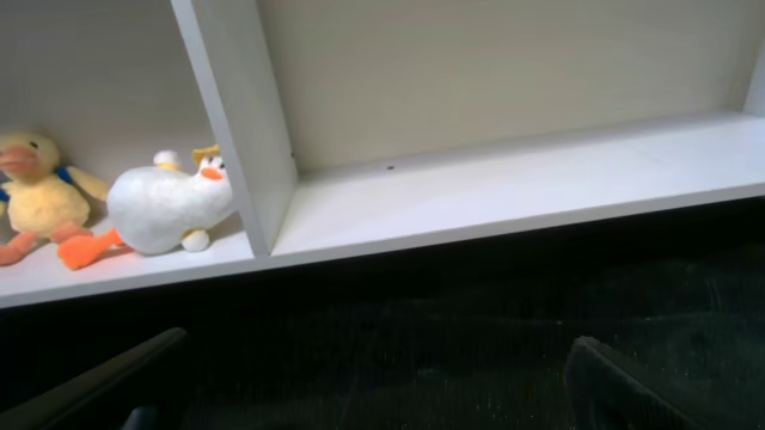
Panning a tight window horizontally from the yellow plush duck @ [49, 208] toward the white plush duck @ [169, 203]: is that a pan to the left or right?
right

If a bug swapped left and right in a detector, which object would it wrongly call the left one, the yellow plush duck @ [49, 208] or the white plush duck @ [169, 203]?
the white plush duck

